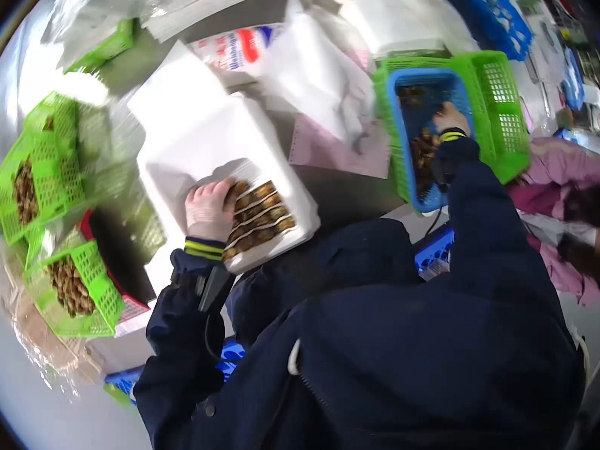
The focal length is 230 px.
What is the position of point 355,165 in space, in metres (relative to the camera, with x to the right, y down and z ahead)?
(0.126, -0.135, 0.508)

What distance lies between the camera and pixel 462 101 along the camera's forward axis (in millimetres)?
383

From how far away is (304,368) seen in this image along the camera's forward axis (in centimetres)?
16.4

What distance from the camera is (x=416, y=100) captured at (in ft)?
1.407

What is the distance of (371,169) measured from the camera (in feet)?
1.703

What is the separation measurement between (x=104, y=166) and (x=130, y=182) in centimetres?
9.8

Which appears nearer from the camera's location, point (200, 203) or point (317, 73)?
point (200, 203)

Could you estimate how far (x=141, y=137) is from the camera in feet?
1.365

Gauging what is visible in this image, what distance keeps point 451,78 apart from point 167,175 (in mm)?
634

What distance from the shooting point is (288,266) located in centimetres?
41.4

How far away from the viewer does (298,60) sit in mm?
379

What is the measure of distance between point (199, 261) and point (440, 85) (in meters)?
0.623

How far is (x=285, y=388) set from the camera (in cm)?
15.1

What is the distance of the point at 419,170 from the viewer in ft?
1.568

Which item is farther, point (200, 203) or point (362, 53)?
point (362, 53)

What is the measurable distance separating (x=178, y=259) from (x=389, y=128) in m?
0.483

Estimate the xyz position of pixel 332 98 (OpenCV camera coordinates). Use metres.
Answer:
(0.066, -0.258, 0.421)

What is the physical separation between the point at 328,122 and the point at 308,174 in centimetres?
12.4

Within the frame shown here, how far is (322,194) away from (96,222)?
637 mm

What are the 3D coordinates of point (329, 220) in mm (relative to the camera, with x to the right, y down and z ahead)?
(71, -10, 561)
